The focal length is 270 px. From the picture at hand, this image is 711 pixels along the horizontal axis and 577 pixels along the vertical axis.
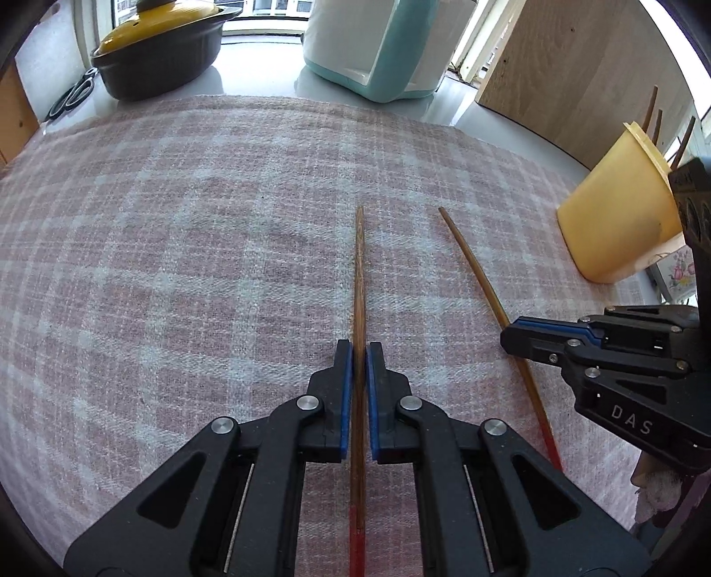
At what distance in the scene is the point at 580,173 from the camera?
33.8cm

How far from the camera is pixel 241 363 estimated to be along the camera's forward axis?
11.3 centimetres

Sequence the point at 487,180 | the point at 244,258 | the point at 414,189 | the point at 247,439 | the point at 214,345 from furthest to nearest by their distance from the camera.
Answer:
the point at 487,180 → the point at 414,189 → the point at 244,258 → the point at 214,345 → the point at 247,439

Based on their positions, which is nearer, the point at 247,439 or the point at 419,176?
the point at 247,439

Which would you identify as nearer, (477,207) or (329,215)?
(329,215)

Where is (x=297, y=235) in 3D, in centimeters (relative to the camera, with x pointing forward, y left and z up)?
(14.7, 3.2, 2.4)

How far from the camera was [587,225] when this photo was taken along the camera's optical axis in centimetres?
18.6

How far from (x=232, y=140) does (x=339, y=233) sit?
0.11 m

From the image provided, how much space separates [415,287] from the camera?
0.15 metres

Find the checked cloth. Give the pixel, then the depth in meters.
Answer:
(177, 266), 0.124 meters

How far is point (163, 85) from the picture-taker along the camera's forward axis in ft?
0.57

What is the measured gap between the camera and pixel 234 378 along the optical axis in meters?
0.11

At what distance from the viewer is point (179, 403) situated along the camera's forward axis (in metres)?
0.10

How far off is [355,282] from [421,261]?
4.5 centimetres

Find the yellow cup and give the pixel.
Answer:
(617, 221)

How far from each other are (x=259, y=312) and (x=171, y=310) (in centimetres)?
4.7

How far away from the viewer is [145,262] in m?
0.12

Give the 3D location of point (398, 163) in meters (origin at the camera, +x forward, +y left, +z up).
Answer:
(0.193, -0.031, 0.088)

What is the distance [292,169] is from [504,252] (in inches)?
6.37
